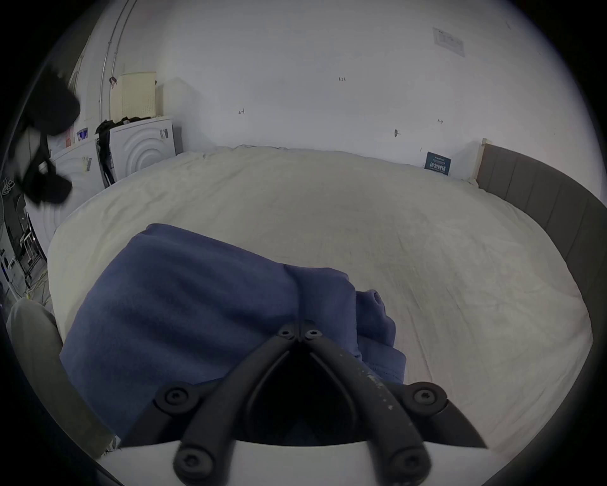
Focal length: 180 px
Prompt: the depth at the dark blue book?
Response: Roughly 33 inches.

